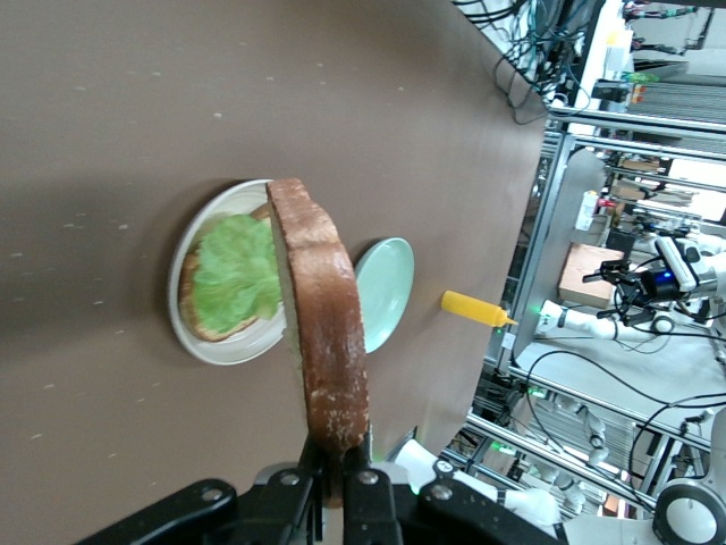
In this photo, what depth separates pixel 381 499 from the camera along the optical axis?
4.20 inches

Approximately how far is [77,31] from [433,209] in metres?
0.661

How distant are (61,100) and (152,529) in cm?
30.4

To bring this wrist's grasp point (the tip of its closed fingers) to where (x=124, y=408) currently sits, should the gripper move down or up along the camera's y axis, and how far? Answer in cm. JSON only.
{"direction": "down", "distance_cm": 5.8}

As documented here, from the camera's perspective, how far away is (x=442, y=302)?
1.062 meters

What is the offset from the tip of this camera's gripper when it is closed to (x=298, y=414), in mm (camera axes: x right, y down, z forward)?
(-92, 145, 498)

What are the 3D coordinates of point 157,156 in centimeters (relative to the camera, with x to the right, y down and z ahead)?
(-17.1, -9.9, 35.6)

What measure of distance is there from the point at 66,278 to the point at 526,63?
43.41 inches

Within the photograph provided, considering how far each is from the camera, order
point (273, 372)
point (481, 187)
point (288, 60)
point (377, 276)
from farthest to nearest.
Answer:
1. point (481, 187)
2. point (377, 276)
3. point (273, 372)
4. point (288, 60)

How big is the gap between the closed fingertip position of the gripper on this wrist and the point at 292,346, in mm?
40

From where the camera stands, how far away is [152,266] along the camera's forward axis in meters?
0.383

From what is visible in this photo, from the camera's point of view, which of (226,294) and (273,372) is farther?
(273,372)

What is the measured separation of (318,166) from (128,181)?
9.27 inches

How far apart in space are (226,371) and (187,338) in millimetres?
99

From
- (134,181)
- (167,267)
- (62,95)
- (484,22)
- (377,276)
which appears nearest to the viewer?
(62,95)

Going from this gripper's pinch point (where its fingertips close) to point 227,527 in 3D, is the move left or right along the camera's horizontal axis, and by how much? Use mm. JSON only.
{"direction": "left", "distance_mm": 24}

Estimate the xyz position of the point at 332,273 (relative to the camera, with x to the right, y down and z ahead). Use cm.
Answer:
(-1.0, -0.1, 13.2)

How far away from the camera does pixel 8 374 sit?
1.021 feet

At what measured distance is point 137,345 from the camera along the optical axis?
394 millimetres

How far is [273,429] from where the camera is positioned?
616 millimetres

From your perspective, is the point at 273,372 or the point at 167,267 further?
the point at 273,372

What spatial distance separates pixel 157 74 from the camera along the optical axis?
0.337 meters

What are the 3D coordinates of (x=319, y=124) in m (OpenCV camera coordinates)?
(-0.055, -0.178, 0.510)

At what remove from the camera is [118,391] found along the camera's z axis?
391mm

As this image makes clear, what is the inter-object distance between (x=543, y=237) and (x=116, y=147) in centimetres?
208.3

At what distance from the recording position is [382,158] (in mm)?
650

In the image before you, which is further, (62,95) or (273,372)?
(273,372)
